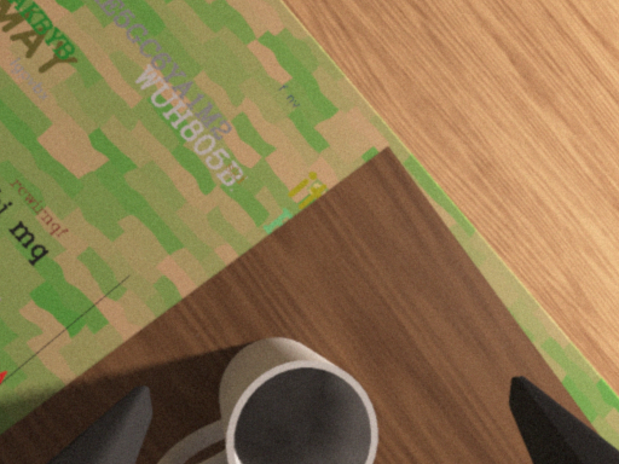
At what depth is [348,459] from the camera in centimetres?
27.7

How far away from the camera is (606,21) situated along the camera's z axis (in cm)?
128.7

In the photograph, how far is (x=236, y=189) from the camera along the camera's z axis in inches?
14.26

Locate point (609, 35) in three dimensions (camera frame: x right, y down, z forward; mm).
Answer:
(665, -435, 1286)

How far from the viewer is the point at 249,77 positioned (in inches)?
14.53

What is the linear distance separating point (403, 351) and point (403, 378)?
0.017m

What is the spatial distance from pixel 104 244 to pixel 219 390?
107 millimetres

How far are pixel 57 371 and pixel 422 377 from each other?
0.702ft

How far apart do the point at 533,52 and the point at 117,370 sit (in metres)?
1.175

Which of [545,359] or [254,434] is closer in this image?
[254,434]

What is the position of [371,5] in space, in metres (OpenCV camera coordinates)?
(0.126, -0.458, 1.191)

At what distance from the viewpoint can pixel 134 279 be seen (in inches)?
13.69

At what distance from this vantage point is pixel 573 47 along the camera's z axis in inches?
49.88

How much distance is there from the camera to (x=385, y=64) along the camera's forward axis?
118.6 centimetres

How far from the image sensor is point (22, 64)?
346 mm
